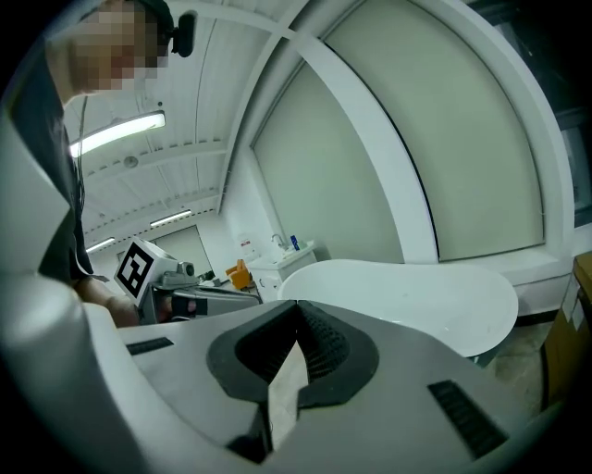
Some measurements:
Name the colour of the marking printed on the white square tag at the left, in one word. Black
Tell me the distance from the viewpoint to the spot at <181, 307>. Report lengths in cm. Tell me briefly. About 12 centimetres from the camera.
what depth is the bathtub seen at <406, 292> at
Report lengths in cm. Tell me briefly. The depth is 70 centimetres.
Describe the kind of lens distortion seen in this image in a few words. Strong fisheye distortion, dark corners
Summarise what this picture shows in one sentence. A wide-angle gripper camera view shows a room with a white bathtub, a sink cabinet, large pale panels along the wall, and a person with a blurred face on the left.
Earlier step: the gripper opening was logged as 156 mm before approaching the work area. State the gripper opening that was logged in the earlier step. 156 mm
